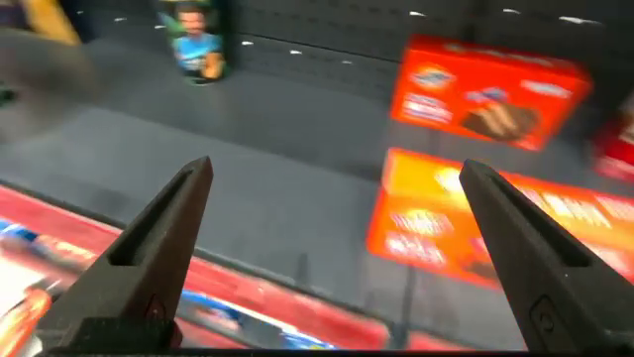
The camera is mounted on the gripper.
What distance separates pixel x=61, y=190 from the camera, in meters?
0.351 m
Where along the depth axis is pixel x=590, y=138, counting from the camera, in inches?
15.9 in
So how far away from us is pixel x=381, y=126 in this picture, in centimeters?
42.3 cm
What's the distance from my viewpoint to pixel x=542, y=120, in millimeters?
373 mm
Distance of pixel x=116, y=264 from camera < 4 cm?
no
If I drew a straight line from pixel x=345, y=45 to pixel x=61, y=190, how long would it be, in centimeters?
37.4 cm
